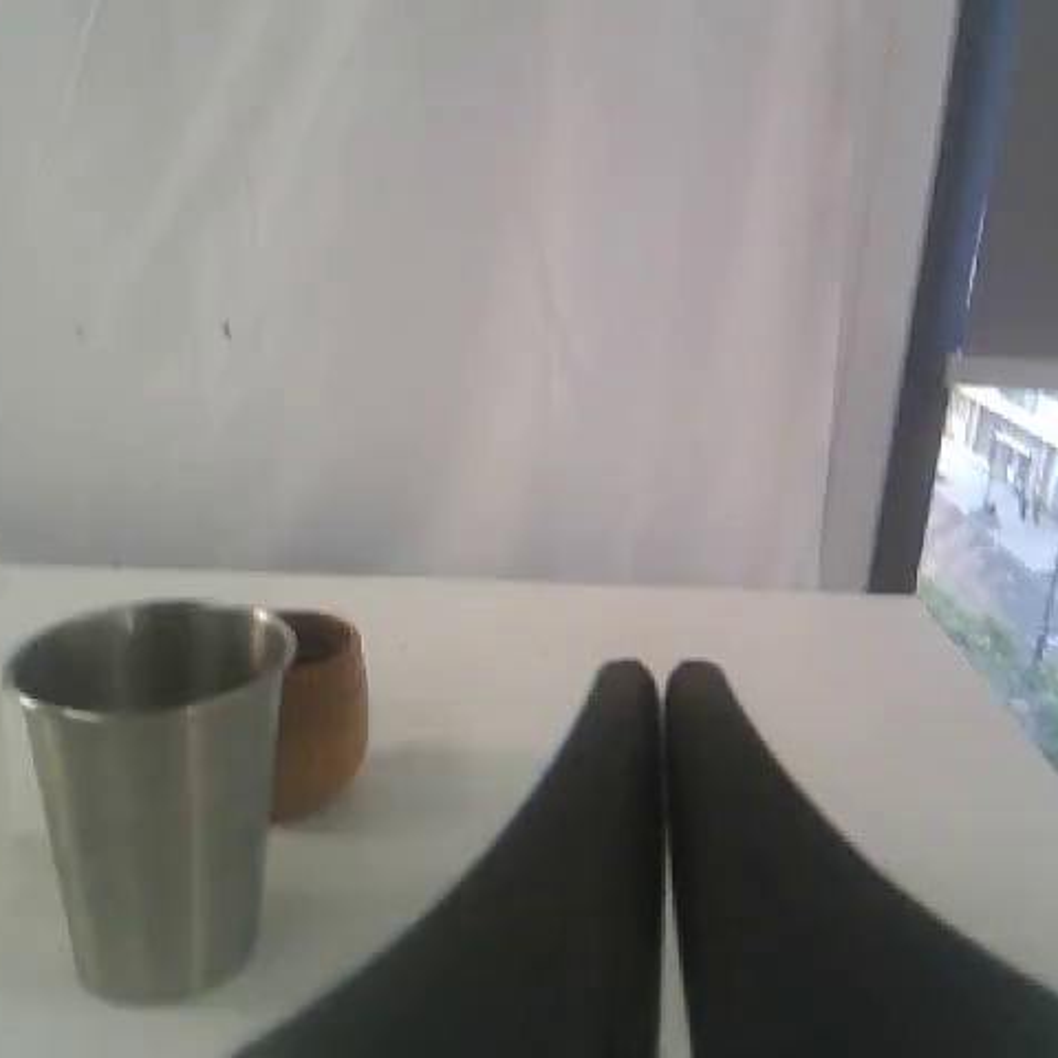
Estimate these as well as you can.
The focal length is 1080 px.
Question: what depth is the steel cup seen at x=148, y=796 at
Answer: ~36.7 centimetres.

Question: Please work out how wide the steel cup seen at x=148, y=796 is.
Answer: ~8.5 centimetres.

